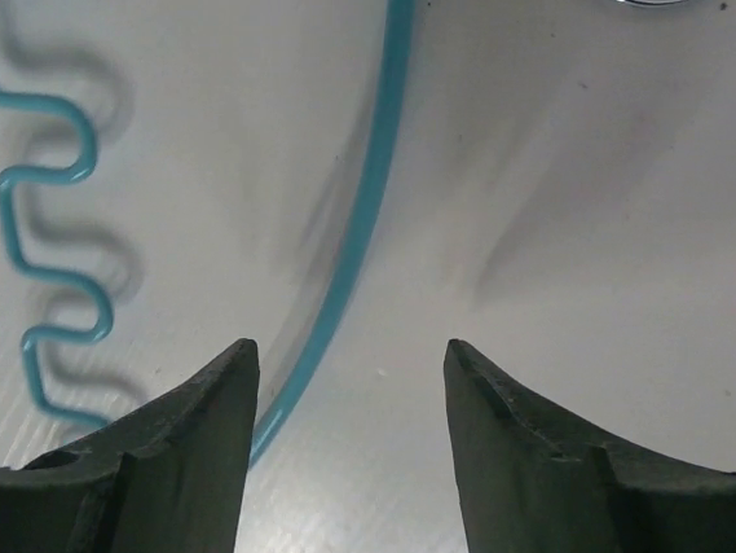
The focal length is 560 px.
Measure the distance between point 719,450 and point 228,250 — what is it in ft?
0.53

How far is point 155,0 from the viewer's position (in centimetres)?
14.1

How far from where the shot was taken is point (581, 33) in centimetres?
13.7

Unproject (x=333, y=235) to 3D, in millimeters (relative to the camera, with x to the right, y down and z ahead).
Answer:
(-10, -12, 158)

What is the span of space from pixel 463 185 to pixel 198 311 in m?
0.09

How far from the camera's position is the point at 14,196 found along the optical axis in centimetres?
16.1

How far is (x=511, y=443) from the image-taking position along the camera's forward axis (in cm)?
8.5

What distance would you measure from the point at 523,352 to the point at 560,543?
0.339 ft

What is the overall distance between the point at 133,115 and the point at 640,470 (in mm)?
144

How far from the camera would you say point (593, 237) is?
15.4 centimetres

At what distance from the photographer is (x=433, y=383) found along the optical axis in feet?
0.56

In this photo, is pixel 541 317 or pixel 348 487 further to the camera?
pixel 348 487

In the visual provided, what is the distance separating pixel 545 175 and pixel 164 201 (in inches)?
4.15

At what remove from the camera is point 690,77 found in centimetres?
13.9

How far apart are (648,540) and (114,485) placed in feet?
0.18

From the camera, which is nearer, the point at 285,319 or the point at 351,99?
the point at 351,99

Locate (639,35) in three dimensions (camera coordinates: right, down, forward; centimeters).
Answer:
(6.6, -5.9, 13.7)

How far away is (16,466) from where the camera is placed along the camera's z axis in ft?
0.64

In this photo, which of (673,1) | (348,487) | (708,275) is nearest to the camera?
(673,1)

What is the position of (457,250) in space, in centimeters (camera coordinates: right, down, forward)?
(2.5, -0.7, 15.7)

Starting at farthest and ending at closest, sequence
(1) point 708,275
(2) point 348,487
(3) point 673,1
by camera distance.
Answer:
(2) point 348,487
(1) point 708,275
(3) point 673,1

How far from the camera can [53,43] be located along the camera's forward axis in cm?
14.6

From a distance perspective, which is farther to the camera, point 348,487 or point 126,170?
point 348,487
